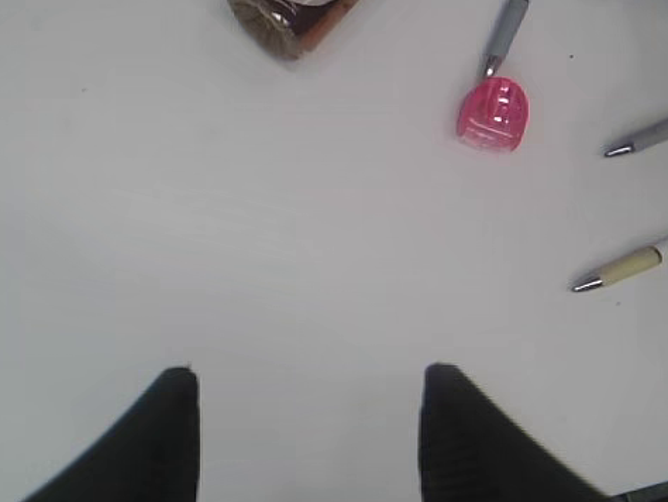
Question: Distance from camera to the spot at (615,351): does it exceed 800 mm?
A: Yes
B: No
Answer: B

Question: Any idea how far the spot at (417,478) is from the spot at (272,433)?
A: 89 mm
B: 243 mm
C: 147 mm
D: 400 mm
Answer: A

Question: the depth at the spot at (272,433)?
A: 403 mm
B: 98 mm
C: 48 mm
D: 199 mm
Answer: A

Question: Less than 200 mm from the camera: is that where the spot at (231,131) is?
A: Yes
B: No
Answer: B

Question: So how far away from us is the spot at (400,107) in this picture?
A: 243 mm
B: 416 mm
C: 712 mm
Answer: B

Question: If you measured straight from the spot at (496,291) to the spot at (140,123) with a ruler, what would you get?
A: 232 mm
B: 68 mm
C: 37 mm
D: 126 mm
Answer: A

Question: How far is the spot at (417,478) from me, looking through this camera?
A: 413 mm
B: 722 mm
Answer: A

